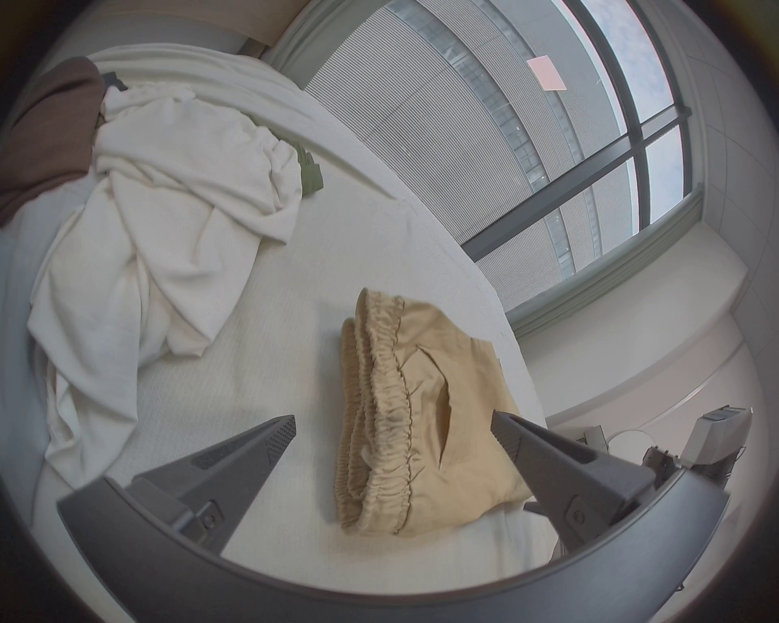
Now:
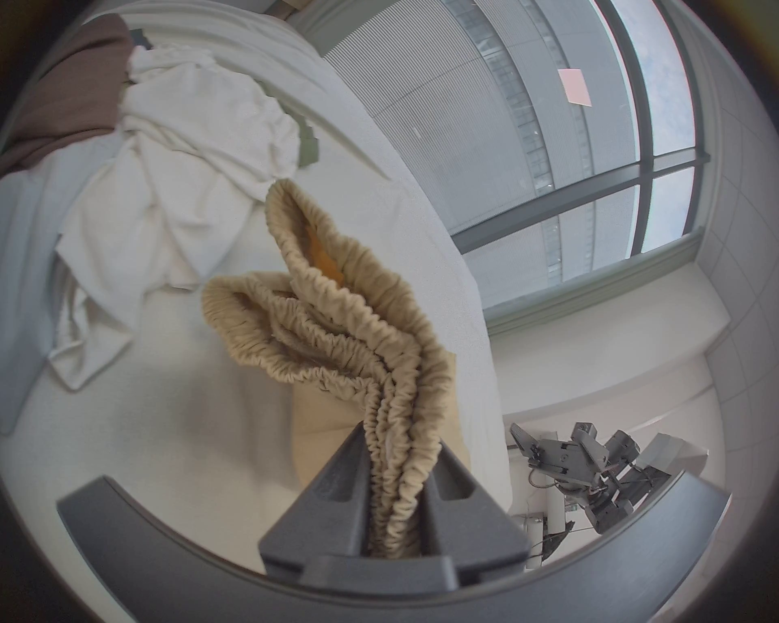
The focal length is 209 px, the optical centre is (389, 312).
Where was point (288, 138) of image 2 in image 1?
[288, 164]
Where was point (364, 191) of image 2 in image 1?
[372, 214]
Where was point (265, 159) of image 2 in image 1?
[266, 188]
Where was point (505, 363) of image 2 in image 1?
[536, 365]
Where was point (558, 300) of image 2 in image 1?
[577, 290]
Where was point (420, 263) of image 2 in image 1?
[441, 279]
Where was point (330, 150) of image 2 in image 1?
[332, 175]
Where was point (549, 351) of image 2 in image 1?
[577, 344]
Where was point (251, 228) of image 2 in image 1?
[263, 271]
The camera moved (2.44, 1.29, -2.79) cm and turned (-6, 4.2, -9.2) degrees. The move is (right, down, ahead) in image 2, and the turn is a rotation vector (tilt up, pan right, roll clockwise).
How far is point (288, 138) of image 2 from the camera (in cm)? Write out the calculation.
Same point in image 1: (288, 164)
Lens distortion: too large to triangulate
Estimated depth ≈ 16.6 cm
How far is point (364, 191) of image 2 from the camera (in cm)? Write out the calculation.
Same point in image 1: (372, 214)
Lens distortion: too large to triangulate
Estimated depth ≈ 36.8 cm
